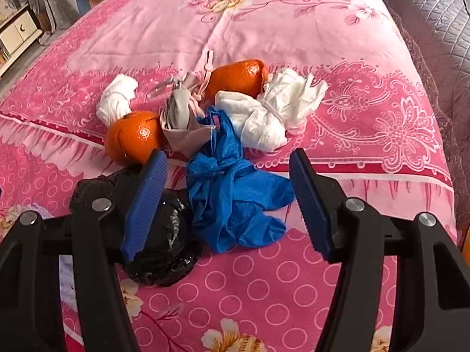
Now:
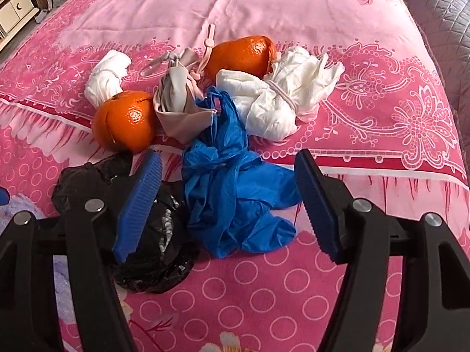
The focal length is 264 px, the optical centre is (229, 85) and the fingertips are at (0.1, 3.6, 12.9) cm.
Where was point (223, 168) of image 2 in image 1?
[222, 175]
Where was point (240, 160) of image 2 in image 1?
[235, 167]
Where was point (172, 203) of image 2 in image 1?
[178, 205]
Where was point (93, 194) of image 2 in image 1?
[101, 194]
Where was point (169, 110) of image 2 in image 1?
[174, 127]
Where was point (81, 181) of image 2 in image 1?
[95, 190]
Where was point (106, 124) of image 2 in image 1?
[118, 141]
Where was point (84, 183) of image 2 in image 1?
[97, 192]
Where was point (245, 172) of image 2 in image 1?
[240, 179]
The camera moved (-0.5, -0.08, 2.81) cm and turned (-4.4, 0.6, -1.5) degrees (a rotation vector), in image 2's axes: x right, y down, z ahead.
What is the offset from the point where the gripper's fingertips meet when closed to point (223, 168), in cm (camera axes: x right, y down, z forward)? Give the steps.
Match in image 1: (222, 175)
Lens distortion: small
Without the rotation = (222, 175) rotated by (4.4, -0.6, 1.5) degrees = (217, 153)
Shift in y = 153 - 168 = -15 px
Pixels from centre = 153 - 85 = 68 px
Depth = (focal length · move down - pixels from centre · move ahead) / shift = (264 · (-0.08) - 68 · 2.81) / (-15) = (-21.12 - 191.08) / (-15) = -212.2 / (-15) = 14.1 cm
Right of the camera ≈ -0.3 cm
Down from the camera ≈ 4.6 cm
Offset = (right, down, depth) - fingertips = (-0.3, 4.6, 14.1) - (0.1, 3.6, 12.9) = (-0.4, 1.0, 1.2) cm
Between the fingers? maybe
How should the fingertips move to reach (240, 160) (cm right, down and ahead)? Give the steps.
Match in image 1: (235, 167)
Lens distortion: too large to triangulate
Estimated depth ≈ 14.0 cm
Right of the camera = (x - centre x) · depth / focal length = (240 - 229) · 14.0 / 264 = 0.6 cm
Down from the camera = (y - centre y) · depth / focal length = (160 - 85) · 14.0 / 264 = 4.0 cm
Offset = (right, down, depth) - fingertips = (0.6, 4.0, 14.0) - (0.1, 3.6, 12.9) = (0.5, 0.4, 1.1) cm
Between the fingers? maybe
